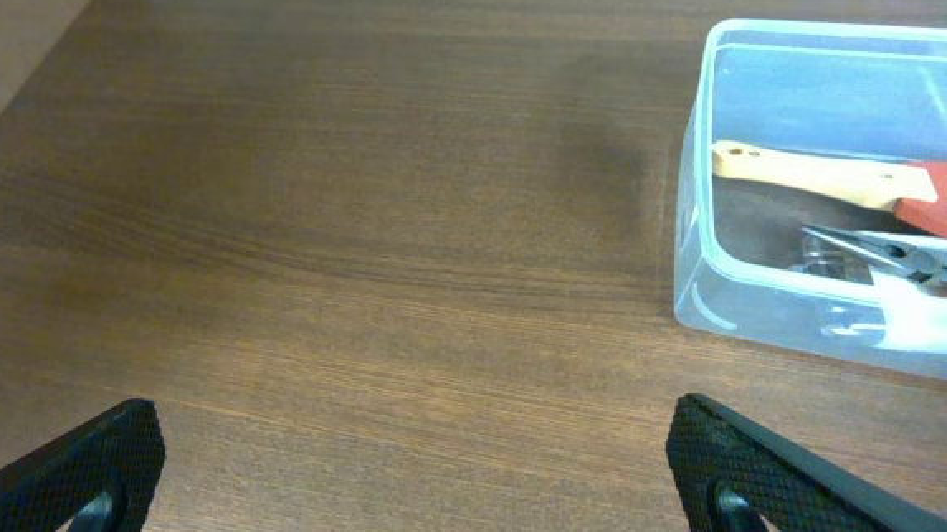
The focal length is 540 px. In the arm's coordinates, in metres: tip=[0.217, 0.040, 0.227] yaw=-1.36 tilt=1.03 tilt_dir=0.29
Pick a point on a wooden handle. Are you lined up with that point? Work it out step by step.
Wooden handle: pixel (868, 184)
Where the gripper would land, going straight down: (471, 527)
Offset right in the image ≈ 0.266 m
Offset up in the image ≈ 0.194 m
Image right, in the arm's axes = (cos(yaw), sin(yaw)) = (cos(-1.36), sin(-1.36)) = (0.209, -0.978)
Image up, in the arm's axes = (-sin(yaw), cos(yaw)) = (0.978, 0.209)
Move = offset right * image right + offset up * image up = 0.266 * (0.209, -0.978) + 0.194 * (0.978, 0.209) = (0.245, -0.220) m
New position = tip + move = (0.217, 0.040) + (0.245, -0.220) = (0.462, -0.180) m
Length of the move = sqrt(0.245^2 + (-0.220)^2) = 0.329 m
Lined up (within 0.02 m)? 0.329 >= 0.02, so no
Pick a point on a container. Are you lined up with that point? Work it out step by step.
Container: pixel (812, 88)
Where the gripper would land, going straight down: (471, 527)
Offset right in the image ≈ 0.244 m
Offset up in the image ≈ 0.258 m
Image right, in the arm's axes = (cos(yaw), sin(yaw)) = (cos(-1.36), sin(-1.36)) = (0.209, -0.978)
Image up, in the arm's axes = (-sin(yaw), cos(yaw)) = (0.978, 0.209)
Move = offset right * image right + offset up * image up = 0.244 * (0.209, -0.978) + 0.258 * (0.978, 0.209) = (0.303, -0.185) m
New position = tip + move = (0.217, 0.040) + (0.303, -0.185) = (0.520, -0.145) m
Length of the move = sqrt(0.303^2 + (-0.185)^2) = 0.355 m
Lined up (within 0.02 m)? 0.355 >= 0.02, so no
